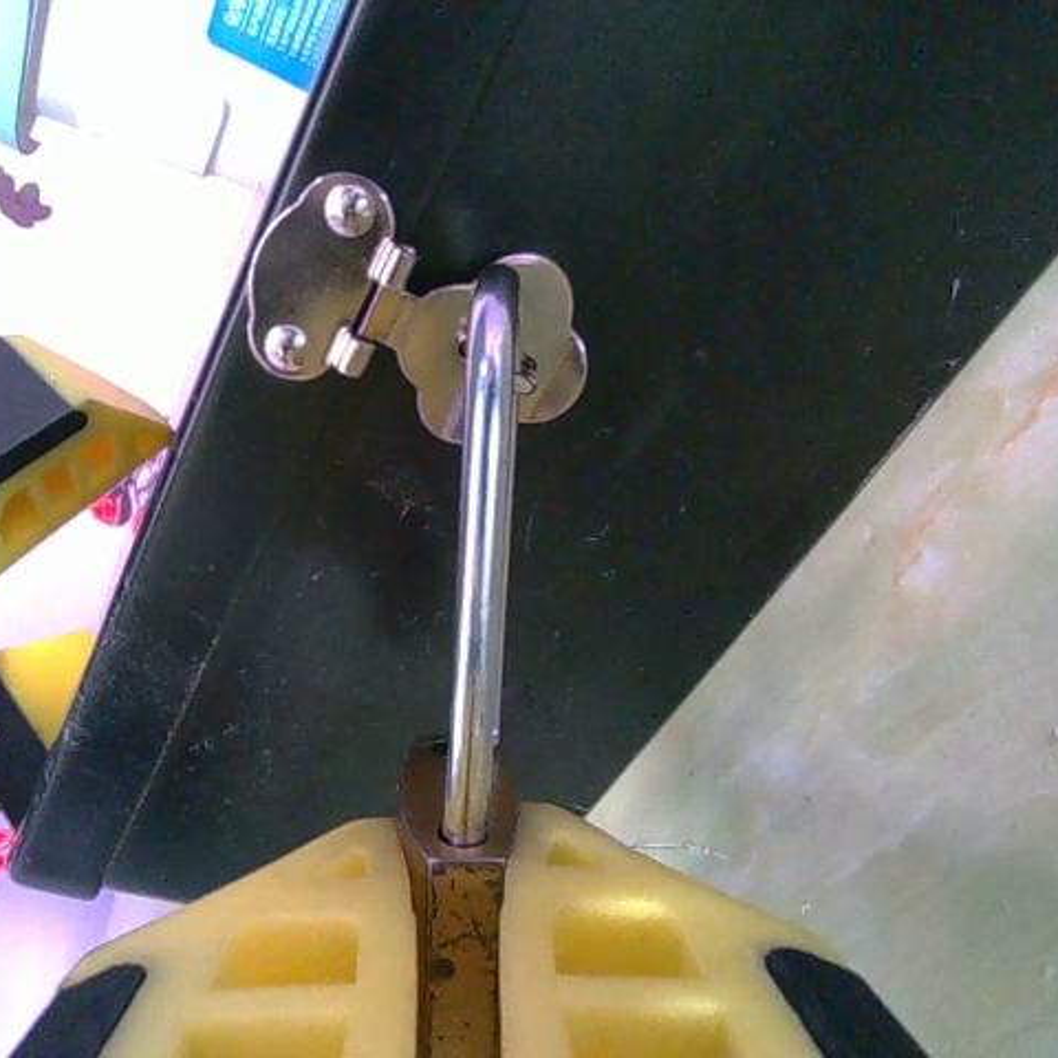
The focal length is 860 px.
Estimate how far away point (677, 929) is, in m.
0.067
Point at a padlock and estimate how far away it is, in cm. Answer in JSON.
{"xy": [463, 937], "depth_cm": 7.1}
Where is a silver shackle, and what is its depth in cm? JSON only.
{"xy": [483, 552], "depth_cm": 7.6}
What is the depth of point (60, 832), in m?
0.133
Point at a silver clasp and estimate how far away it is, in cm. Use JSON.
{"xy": [435, 349], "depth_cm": 9.6}
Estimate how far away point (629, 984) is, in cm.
6.1
